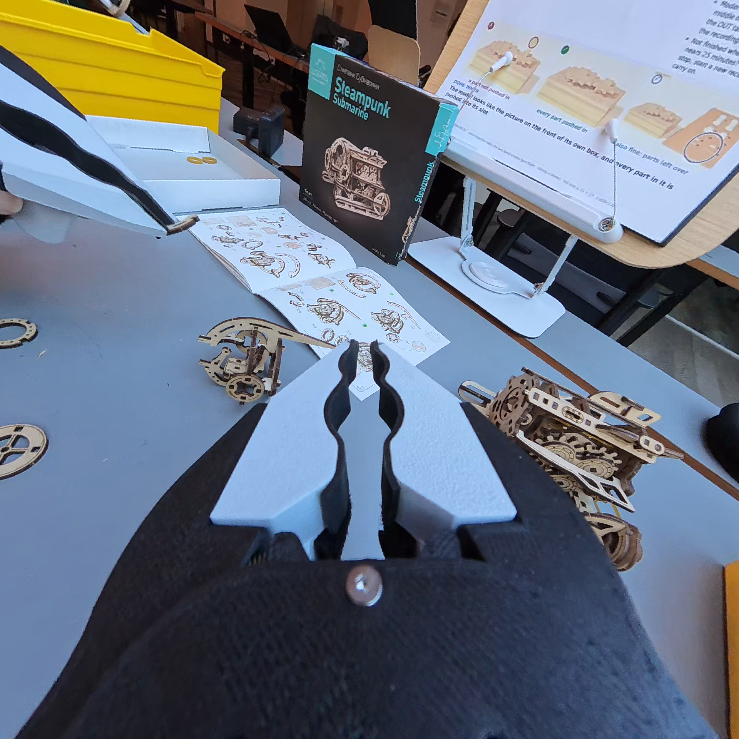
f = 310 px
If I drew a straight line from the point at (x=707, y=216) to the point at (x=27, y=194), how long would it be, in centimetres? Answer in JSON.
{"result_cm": 45.8}
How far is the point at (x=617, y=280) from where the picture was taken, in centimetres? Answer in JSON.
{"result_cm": 103.1}
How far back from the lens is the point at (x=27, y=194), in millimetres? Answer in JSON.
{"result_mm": 151}
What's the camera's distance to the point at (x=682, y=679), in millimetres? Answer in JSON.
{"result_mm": 174}
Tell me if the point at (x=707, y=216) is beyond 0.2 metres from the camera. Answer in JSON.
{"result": true}
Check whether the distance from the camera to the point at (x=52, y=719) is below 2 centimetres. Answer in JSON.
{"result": false}
